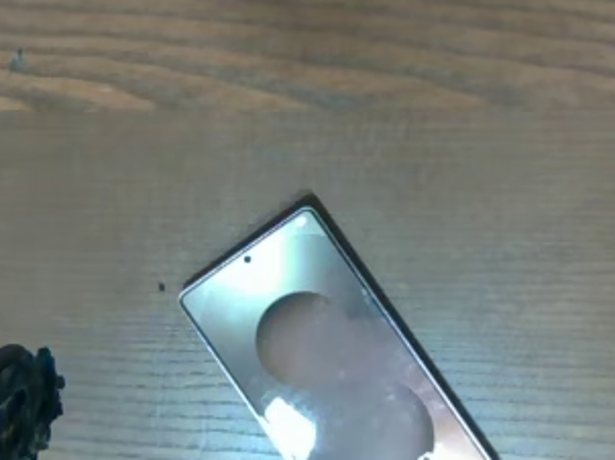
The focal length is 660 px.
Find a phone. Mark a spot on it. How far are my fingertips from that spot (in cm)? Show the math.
Where the fingertips would meet: pixel (343, 387), depth ≈ 9.5 cm
Phone: pixel (365, 424), depth ≈ 30.5 cm
Ahead = object depth − fingertip depth = 30.5 − 9.5 = 21.0 cm
Right of the fingertips ≈ 0.8 cm
Down from the fingertips ≈ 9.2 cm
Distance = √(ahead² + right² + down²) = √(21.0² + 0.8² + 9.2²) = 22.9 cm
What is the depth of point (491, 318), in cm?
31.6
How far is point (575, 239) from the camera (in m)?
0.32
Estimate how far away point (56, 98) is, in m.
0.32
